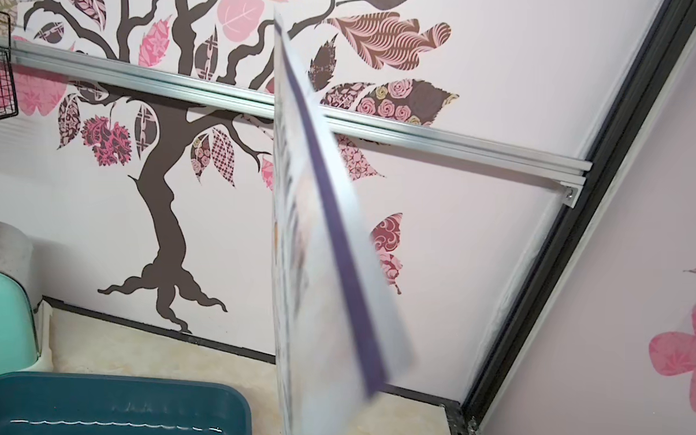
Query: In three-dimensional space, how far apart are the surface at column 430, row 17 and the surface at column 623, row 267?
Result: That's roughly 0.371 m.
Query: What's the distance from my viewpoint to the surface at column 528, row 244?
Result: I'd estimate 0.641 m.
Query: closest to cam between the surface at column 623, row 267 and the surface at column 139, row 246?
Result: The surface at column 623, row 267 is nearer the lens.
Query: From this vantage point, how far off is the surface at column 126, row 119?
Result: I'd say 0.589 m.
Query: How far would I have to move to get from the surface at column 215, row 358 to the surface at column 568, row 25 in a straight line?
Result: ~0.690 m
